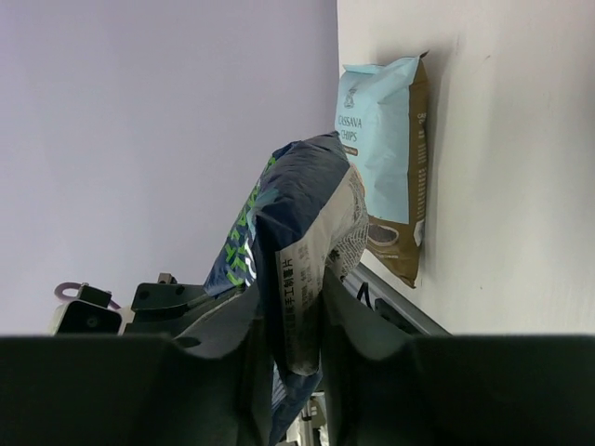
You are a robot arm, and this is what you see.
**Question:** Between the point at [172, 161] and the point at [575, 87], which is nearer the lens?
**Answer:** point at [575, 87]

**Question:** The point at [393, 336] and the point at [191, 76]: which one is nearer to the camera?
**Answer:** point at [393, 336]

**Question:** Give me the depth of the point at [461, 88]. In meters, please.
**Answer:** 0.361

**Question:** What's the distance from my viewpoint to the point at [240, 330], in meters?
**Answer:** 0.083

